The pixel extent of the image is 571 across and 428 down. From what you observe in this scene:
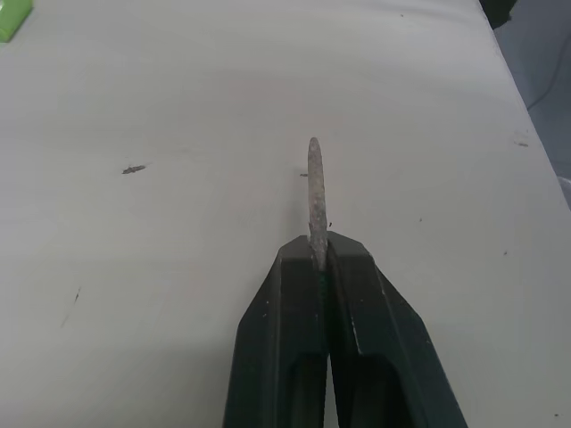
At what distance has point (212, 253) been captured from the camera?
106mm

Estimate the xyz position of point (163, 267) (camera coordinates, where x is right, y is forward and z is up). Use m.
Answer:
(-0.035, 0.102, -0.016)

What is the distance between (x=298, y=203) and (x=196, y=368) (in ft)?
0.193

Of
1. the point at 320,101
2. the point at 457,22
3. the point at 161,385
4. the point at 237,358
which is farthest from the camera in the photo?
the point at 457,22

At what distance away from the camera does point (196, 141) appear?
130mm

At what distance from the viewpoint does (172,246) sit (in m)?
0.106

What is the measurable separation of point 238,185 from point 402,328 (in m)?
0.074

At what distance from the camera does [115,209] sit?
0.365ft

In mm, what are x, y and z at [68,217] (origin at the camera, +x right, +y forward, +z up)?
(-68, 108, -1)

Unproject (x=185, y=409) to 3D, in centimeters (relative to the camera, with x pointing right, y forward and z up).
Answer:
(-2.4, 8.3, -4.7)

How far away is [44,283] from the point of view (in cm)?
9.6

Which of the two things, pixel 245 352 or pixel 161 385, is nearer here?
pixel 245 352

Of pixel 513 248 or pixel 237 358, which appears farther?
pixel 513 248

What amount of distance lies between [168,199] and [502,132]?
0.142m

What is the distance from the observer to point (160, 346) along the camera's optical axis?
0.297 ft

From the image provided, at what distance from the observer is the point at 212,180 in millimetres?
121

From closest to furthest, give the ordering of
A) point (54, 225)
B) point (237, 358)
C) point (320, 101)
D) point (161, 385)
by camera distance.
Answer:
point (237, 358) → point (161, 385) → point (54, 225) → point (320, 101)

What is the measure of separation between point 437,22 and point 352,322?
199 mm

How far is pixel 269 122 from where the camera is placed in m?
0.139

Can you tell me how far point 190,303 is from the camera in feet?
0.318

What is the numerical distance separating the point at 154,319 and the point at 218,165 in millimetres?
56

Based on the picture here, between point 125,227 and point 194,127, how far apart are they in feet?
0.156
